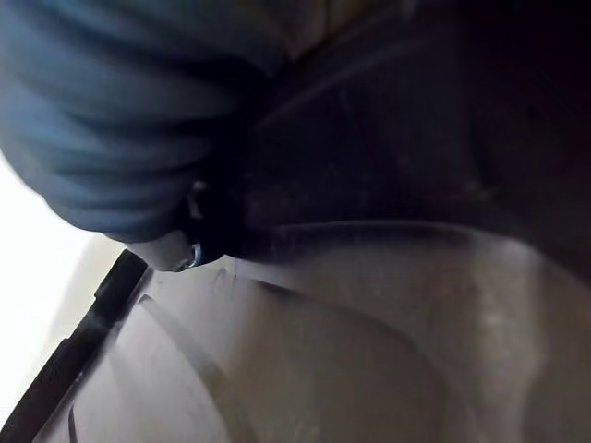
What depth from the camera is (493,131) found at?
85 mm

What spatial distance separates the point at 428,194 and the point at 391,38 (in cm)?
4.8

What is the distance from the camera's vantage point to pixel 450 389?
3.29 inches

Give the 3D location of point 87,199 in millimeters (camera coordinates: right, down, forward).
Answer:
(-66, -12, 99)

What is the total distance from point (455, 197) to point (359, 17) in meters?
0.060

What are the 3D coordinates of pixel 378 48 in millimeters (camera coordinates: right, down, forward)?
(29, -55, 86)

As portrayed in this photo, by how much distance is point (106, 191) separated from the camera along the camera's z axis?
0.320ft

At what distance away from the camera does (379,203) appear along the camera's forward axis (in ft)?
0.352

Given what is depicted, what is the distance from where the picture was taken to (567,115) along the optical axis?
0.250 ft

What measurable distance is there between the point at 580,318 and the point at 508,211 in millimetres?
32

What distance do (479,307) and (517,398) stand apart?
24 mm

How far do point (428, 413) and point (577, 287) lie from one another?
0.051 metres

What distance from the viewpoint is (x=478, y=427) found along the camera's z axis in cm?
7.7

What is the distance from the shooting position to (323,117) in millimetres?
101

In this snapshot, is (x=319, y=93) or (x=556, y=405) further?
(x=319, y=93)

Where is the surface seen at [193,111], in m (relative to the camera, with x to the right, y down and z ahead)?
(-0.026, -0.037, 0.088)

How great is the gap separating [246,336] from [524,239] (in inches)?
4.21

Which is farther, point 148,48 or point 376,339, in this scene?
point 376,339

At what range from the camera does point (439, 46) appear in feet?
0.272

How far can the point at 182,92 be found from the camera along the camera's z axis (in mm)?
82
